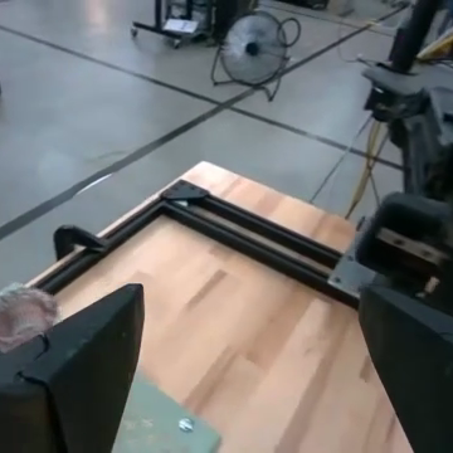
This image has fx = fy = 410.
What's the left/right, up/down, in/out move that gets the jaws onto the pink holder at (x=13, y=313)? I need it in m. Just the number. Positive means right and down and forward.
[-0.127, 0.068, 0.103]

